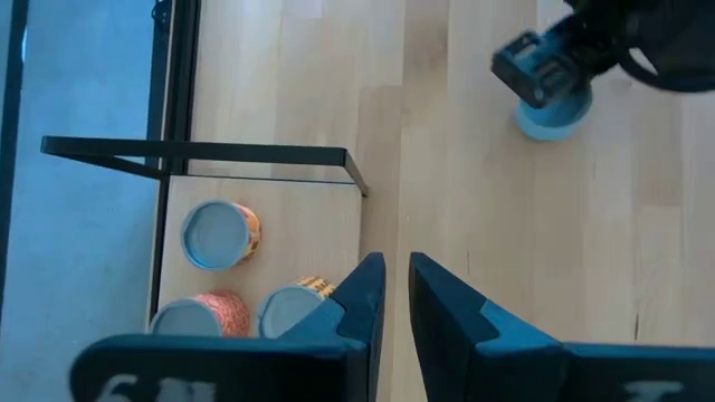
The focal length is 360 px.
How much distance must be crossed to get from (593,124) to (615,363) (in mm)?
412

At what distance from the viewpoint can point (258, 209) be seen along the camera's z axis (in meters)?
0.354

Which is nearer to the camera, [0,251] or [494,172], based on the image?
[494,172]

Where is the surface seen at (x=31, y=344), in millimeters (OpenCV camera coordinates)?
(-1200, 511, 1309)

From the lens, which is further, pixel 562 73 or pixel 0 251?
pixel 0 251

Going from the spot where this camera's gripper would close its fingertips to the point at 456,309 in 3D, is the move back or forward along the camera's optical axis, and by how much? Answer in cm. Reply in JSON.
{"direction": "back", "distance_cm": 4.1}

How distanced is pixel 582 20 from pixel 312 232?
0.898ft

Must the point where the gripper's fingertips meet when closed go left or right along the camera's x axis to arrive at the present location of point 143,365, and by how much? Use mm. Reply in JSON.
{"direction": "left", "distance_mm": 32}

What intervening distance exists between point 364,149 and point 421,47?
0.129 m

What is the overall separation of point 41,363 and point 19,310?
212 millimetres

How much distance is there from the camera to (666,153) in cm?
36.2

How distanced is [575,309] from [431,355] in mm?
351

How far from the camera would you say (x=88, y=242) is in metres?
1.316

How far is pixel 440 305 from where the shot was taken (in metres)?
0.073

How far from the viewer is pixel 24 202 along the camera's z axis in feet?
4.457

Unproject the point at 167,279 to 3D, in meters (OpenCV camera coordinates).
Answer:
(-0.193, 0.075, 0.358)

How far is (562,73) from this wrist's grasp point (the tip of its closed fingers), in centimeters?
21.7

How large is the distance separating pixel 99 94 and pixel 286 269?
1451 millimetres

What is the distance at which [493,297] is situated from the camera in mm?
369

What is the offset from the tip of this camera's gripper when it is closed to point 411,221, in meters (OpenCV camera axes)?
(0.044, -0.001, 0.274)

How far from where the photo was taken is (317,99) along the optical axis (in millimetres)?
404

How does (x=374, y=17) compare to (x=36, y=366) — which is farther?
(x=36, y=366)

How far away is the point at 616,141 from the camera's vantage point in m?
0.368

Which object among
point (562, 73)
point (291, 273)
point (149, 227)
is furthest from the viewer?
point (149, 227)

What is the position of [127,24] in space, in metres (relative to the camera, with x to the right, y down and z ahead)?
(-0.894, -0.694, 1.375)

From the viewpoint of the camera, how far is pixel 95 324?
4.222 feet

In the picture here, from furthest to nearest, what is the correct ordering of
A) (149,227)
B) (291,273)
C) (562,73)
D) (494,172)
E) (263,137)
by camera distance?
(149,227)
(263,137)
(494,172)
(291,273)
(562,73)
